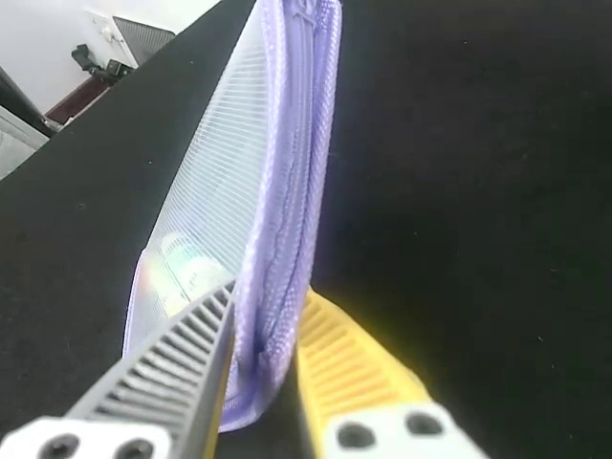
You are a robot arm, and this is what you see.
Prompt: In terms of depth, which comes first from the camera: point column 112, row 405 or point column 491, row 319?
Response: Should be point column 112, row 405.

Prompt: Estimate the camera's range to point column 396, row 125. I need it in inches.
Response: Its depth is about 13.1 inches.

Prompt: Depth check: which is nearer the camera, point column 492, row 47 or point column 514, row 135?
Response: Point column 514, row 135 is closer.

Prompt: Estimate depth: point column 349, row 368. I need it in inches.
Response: 3.7 inches or so.

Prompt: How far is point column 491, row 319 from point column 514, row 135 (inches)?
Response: It's about 5.5 inches.

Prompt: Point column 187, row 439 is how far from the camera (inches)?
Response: 3.0 inches, roughly.

